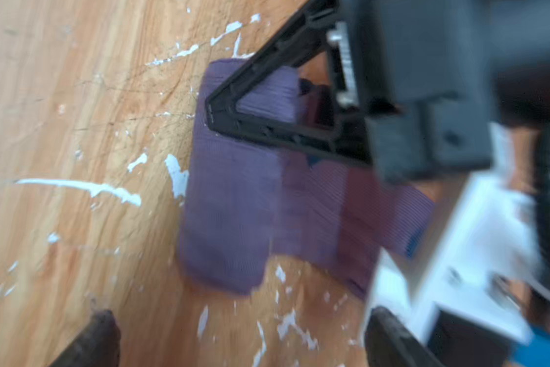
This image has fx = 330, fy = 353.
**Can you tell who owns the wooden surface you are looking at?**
No, I can't tell from the photo who owns the wooden surface.

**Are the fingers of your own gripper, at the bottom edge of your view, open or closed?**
Your gripper looks open, with its two dark fingertips wide apart.

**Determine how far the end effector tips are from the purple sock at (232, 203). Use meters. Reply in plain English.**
Straight-line range from the fingertips to the purple sock at (232, 203): 0.057 m.

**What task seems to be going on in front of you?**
A piece of purple fabric on a wooden surface seems to be being handled or folded, with another black gripper reaching over it.

